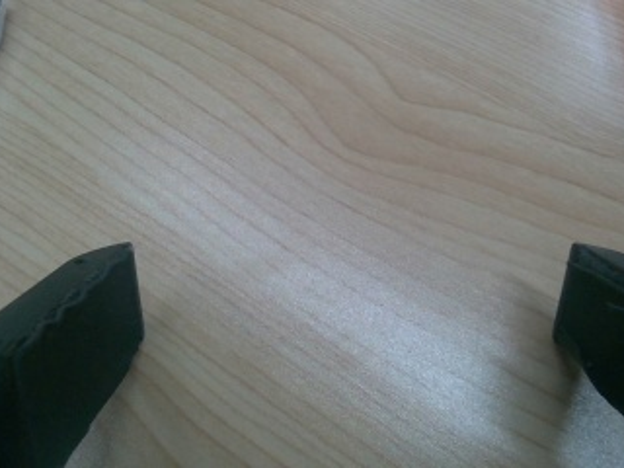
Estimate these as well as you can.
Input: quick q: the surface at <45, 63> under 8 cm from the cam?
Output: no
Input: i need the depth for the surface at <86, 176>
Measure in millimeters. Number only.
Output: 116
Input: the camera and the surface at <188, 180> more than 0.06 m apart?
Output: yes
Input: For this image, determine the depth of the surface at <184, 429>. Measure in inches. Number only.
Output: 3.5
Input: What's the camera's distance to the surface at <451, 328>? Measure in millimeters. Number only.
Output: 98
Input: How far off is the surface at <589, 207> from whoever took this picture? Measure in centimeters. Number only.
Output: 11.2
